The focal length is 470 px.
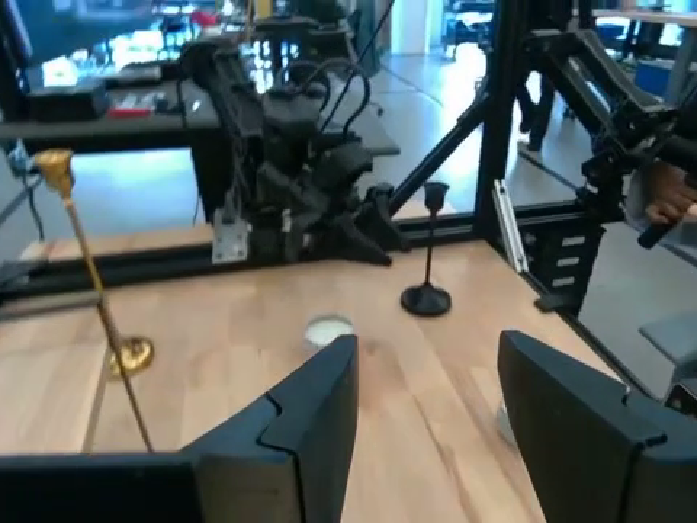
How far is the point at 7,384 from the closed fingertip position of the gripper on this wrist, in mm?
332

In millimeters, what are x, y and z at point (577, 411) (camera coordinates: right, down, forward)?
(35, 23, 69)

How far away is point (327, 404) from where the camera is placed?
7.2 cm

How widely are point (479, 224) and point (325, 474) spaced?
0.755 meters

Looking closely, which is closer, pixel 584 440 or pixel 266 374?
pixel 584 440

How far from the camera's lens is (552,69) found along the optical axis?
0.781 metres

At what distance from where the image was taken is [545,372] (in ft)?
0.261

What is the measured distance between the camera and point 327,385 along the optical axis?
0.255ft

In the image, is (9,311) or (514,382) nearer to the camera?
(514,382)

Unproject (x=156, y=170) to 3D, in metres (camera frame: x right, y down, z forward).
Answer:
(-1.390, -0.659, 3.516)

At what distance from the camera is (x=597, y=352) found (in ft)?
1.773

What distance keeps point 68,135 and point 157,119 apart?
16.0 cm

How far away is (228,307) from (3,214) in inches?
113.37

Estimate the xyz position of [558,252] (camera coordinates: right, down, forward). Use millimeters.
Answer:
(385, -17, 836)

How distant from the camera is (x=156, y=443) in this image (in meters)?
0.458

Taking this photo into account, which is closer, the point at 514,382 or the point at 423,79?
the point at 514,382

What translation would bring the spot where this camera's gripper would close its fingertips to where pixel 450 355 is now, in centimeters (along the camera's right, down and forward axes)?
(10.4, 9.1, 44.0)

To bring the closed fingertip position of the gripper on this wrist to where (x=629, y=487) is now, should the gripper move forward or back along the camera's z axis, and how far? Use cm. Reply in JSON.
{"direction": "back", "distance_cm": 5.2}

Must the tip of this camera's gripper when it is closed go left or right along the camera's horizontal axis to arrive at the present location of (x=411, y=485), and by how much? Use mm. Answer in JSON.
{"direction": "right", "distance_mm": 38}

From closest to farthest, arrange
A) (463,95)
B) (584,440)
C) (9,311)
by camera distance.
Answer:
(584,440)
(9,311)
(463,95)

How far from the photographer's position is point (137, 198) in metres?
3.093

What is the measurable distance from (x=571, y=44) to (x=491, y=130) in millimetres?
233

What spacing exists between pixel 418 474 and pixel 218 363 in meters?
0.263

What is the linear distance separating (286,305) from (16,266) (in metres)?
0.414

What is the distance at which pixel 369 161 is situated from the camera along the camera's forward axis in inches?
21.14

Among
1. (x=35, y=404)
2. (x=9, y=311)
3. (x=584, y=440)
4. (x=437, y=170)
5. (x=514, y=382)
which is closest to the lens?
(x=584, y=440)

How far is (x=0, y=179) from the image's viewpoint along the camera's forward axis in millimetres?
3572
